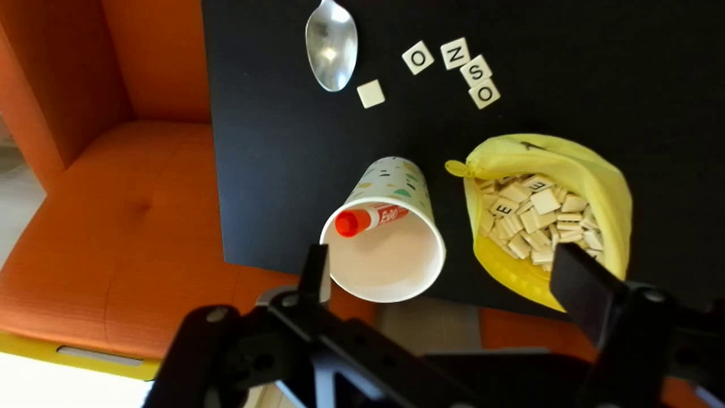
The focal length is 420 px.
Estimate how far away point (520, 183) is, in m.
0.34
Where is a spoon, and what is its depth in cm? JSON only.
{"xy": [332, 48], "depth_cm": 32.0}
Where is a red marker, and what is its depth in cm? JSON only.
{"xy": [369, 220], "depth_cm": 29.1}
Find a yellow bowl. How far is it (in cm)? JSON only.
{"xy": [614, 209], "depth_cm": 30.9}
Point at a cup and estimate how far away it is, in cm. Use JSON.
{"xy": [402, 180], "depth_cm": 31.5}
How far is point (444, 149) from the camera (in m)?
0.36
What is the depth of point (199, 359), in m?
0.09
